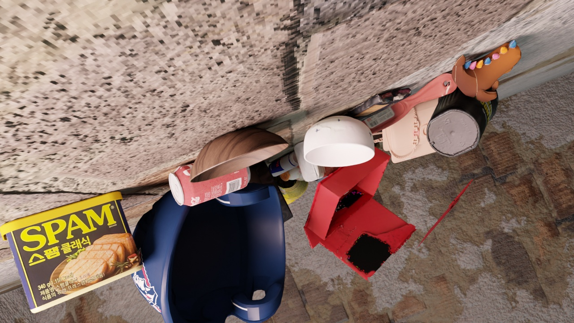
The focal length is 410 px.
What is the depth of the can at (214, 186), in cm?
54.2
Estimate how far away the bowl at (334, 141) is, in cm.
60.8
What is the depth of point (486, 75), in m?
0.523
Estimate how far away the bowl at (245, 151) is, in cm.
47.1
